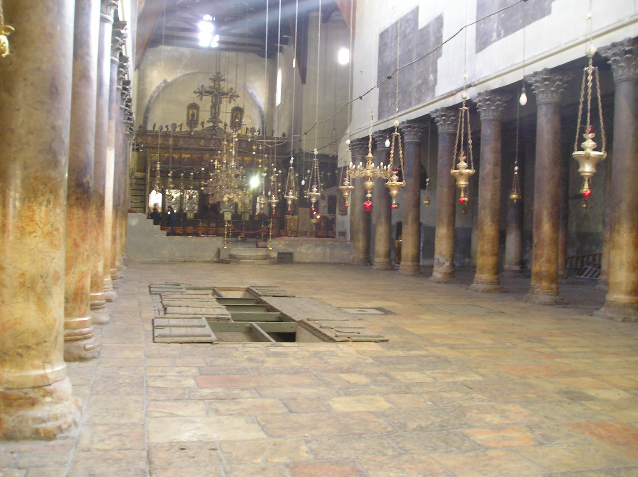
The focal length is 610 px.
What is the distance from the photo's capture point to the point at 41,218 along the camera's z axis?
3.44 metres

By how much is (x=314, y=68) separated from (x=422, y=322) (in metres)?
18.6

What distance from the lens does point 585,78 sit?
420 inches

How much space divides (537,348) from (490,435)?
3148mm

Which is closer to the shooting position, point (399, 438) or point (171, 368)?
point (399, 438)

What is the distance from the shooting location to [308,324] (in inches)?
298

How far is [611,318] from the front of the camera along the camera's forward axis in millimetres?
9133

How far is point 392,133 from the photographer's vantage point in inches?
690

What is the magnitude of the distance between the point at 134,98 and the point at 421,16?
16.4 metres

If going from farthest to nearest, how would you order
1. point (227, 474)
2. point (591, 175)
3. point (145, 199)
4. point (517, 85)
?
point (145, 199), point (517, 85), point (591, 175), point (227, 474)

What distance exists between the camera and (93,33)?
17.8 ft

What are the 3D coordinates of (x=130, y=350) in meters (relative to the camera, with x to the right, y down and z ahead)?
(-1.73, 1.03, 5.62)

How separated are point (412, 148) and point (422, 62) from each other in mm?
2295

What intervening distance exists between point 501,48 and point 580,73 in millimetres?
2077

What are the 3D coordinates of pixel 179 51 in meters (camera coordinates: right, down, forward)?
(-7.49, -10.08, 32.81)

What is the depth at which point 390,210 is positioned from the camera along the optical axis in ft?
61.0

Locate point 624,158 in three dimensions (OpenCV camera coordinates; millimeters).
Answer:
(4719, -1240, 9438)

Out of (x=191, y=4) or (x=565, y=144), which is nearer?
(x=565, y=144)

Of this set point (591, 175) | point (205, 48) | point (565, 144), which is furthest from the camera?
point (205, 48)

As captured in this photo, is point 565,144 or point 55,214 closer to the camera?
point 55,214

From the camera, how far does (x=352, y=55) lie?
67.7 ft

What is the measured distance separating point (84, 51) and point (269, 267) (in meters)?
12.8

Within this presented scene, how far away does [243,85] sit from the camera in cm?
3356
